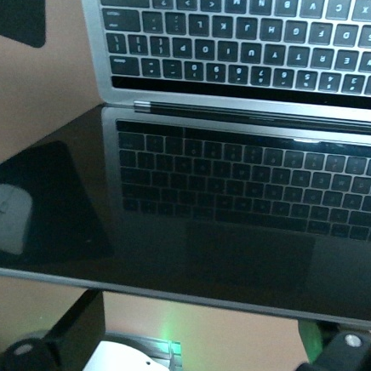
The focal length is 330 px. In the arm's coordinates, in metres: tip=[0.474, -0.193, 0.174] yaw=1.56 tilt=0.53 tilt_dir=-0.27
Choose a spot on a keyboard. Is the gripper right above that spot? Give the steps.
Keyboard: pixel (264, 35)
Spot straight below the gripper: (239, 132)
Gap right in the picture ≈ 0.019 m
Gap up in the picture ≈ 0.085 m
Picture right, in the arm's axes = (cos(yaw), sin(yaw)) = (cos(1.56), sin(1.56)) = (0.011, 1.000)
Picture up, in the arm's axes = (-sin(yaw), cos(yaw)) = (-1.000, 0.011)
Move = gap right × picture right + gap up × picture up = 0.019 × (0.011, 1.000) + 0.085 × (-1.000, 0.011) = (-0.085, 0.020) m
Goal = tip + move = (0.474, -0.193) + (-0.085, 0.020) = (0.389, -0.173) m
Length of the move = √((-0.085)² + 0.020²) = 0.087 m
Lined up (within 0.02 m)? 0.087 ≥ 0.02, so no
